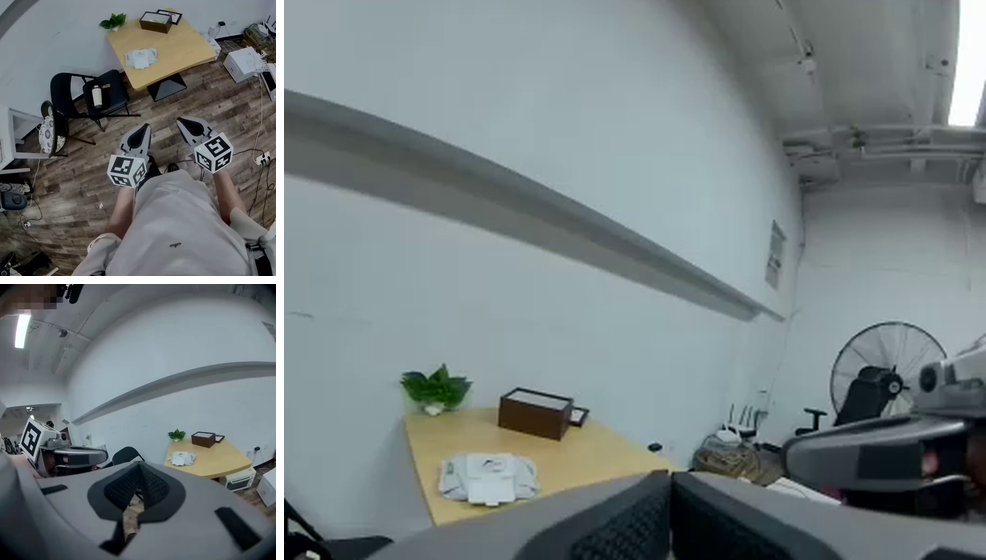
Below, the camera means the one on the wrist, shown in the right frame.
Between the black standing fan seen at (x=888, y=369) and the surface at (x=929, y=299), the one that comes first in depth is the black standing fan seen at (x=888, y=369).
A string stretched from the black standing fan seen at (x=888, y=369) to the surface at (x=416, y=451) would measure 231 centimetres.
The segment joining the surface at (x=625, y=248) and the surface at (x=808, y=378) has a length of 236 centimetres.
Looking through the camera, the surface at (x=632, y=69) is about 120 centimetres away.
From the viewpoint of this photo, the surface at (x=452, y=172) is 85 centimetres away.
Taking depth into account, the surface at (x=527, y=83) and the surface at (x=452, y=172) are 37 centimetres apart.
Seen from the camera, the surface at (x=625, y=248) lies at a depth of 139 centimetres.
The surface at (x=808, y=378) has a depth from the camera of 244 centimetres.
